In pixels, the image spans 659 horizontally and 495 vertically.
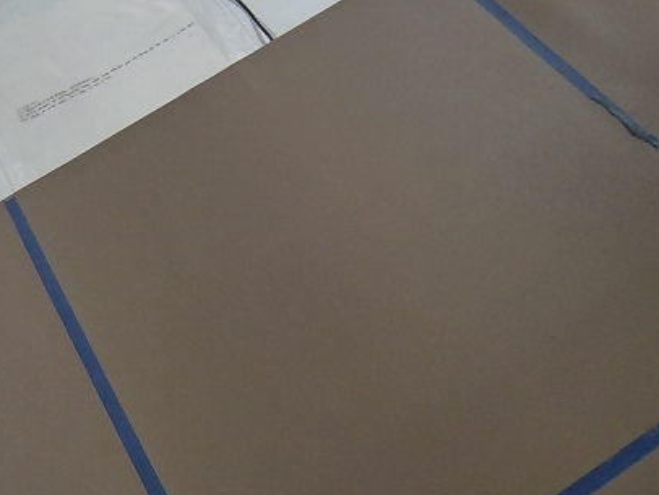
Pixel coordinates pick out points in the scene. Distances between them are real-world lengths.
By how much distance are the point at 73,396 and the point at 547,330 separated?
0.312m

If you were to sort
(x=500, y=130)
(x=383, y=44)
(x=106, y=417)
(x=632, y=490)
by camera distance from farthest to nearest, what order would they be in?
(x=383, y=44) → (x=500, y=130) → (x=106, y=417) → (x=632, y=490)

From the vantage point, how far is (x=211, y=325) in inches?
20.06

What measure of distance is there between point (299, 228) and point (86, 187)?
0.567 ft

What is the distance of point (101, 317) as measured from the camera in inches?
20.46

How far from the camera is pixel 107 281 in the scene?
532mm

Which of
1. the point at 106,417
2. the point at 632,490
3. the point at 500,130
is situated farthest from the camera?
the point at 500,130

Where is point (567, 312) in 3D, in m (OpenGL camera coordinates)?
(0.149, -0.041, -0.490)

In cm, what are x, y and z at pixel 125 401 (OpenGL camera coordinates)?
(-13.5, -10.2, -49.0)

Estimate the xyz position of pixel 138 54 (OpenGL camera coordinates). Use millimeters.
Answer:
(-197, 200, -770)

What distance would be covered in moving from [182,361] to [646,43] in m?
0.410

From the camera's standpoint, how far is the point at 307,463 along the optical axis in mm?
461

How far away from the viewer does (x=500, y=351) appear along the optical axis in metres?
0.482

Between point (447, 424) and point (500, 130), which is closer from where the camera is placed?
point (447, 424)

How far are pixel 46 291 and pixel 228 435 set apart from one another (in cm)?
17.7

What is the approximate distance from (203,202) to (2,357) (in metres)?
0.181

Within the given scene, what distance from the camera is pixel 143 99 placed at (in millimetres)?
743

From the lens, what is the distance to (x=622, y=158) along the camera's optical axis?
0.537 m

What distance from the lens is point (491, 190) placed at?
53.6cm

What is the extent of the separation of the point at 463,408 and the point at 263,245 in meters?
0.175

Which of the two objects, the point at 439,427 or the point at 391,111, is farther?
the point at 391,111

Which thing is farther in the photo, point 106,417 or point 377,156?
point 377,156

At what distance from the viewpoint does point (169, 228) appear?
1.799 feet
